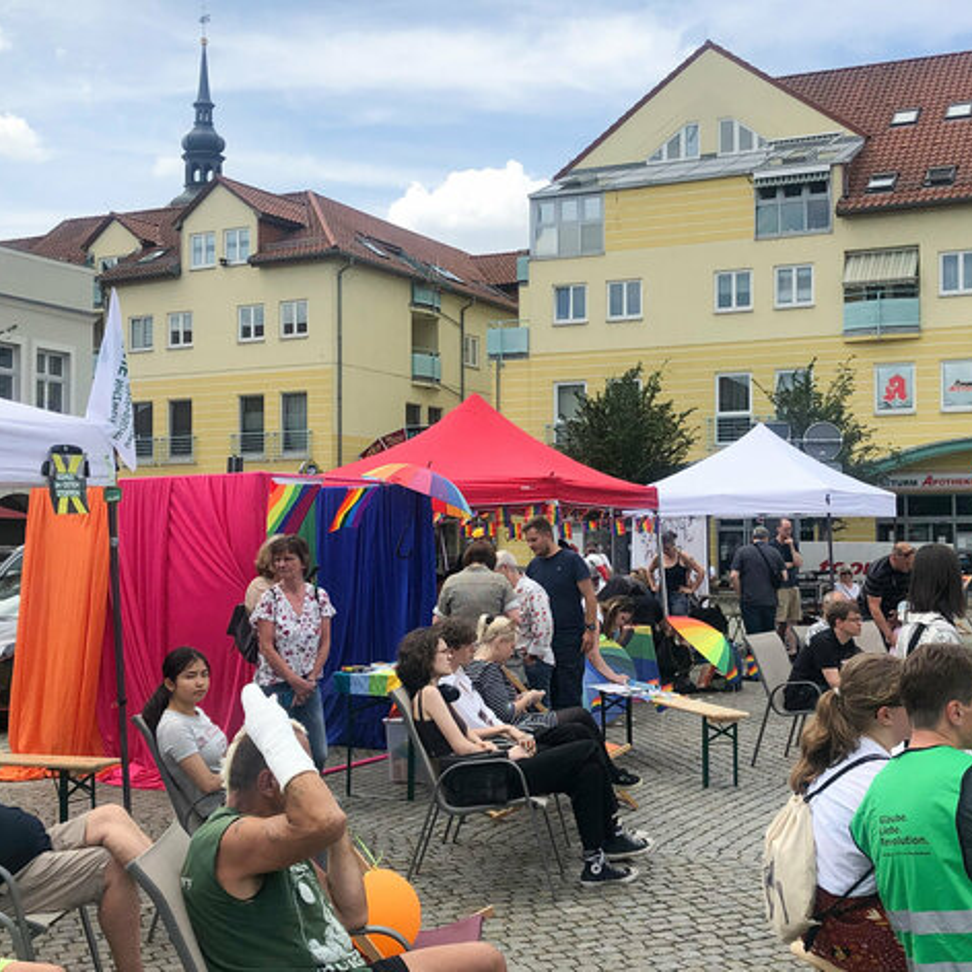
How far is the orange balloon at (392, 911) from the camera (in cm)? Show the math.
Edges: (391, 869), (397, 955)
Actual span ≈ 30.3 cm
Apparent span = √((397 − 391)² + (955 − 869)²) = 86 px
Focal length ≈ 1340 px
Distance = focal length × actual span / apparent span = 1340 × 30.3 / 86 = 472.1 cm
